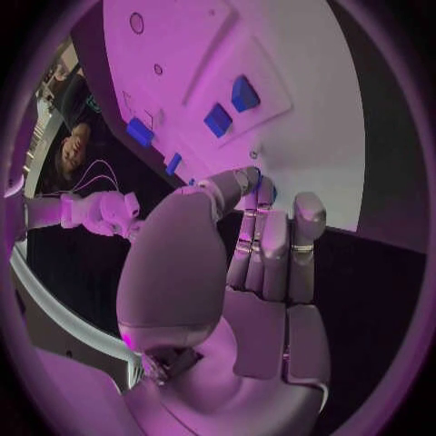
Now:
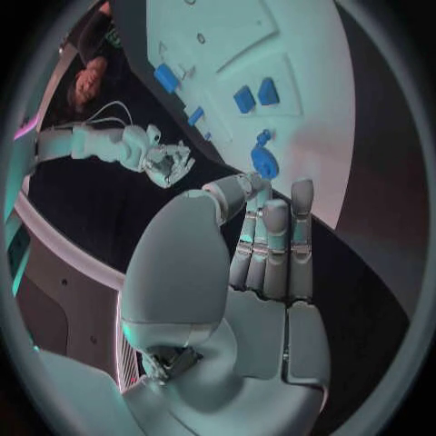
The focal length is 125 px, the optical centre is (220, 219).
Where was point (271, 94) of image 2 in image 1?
[247, 94]
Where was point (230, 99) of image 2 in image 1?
[202, 128]
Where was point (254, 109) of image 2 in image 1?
[232, 128]
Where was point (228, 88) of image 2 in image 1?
[198, 116]
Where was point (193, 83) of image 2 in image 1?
[165, 128]
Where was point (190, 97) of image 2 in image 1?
[166, 146]
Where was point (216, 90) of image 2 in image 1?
[188, 126]
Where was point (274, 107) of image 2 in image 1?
[255, 112]
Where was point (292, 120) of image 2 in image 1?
[281, 121]
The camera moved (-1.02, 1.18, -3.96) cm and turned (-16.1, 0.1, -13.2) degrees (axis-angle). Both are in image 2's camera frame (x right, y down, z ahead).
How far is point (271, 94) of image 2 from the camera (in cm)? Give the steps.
In image 1: (247, 94)
Lens distortion: too large to triangulate
Depth by eye ≈ 8.8 cm
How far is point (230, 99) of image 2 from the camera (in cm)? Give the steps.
In image 1: (202, 128)
Lens distortion: too large to triangulate
Depth by eye ≈ 15.7 cm
